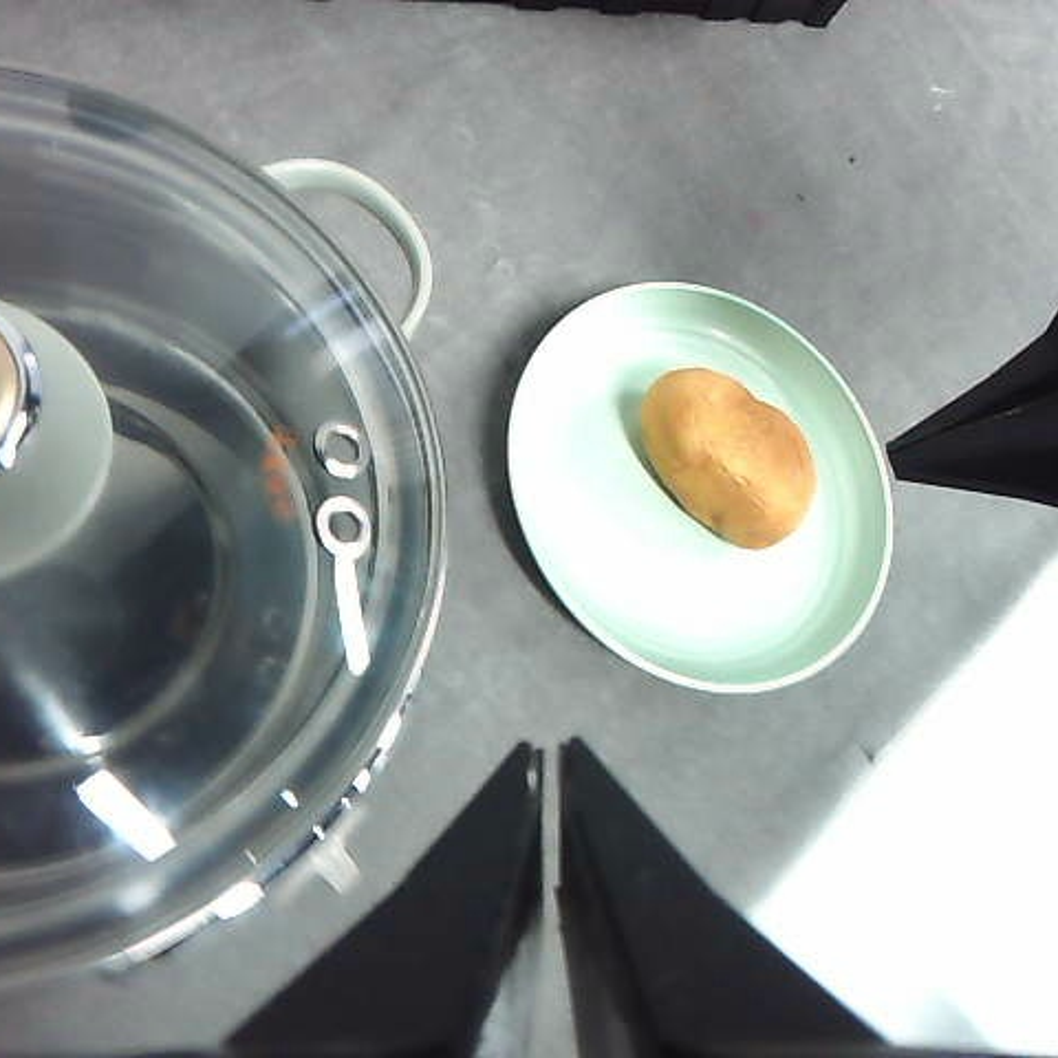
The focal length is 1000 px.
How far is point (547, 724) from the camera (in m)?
0.433
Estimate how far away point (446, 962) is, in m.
0.077
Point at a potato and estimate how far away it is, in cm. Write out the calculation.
Location: (728, 452)
Opposite edges: (644, 401), (806, 511)
Size in the image = sqrt((806 - 644)^2 + (511 - 401)^2) = 196 px
Real size: about 9.2 cm
Distance = focal length * real size / size in the image = 1000 * 9.2 / 196 = 46.9 cm
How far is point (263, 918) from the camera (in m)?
0.372
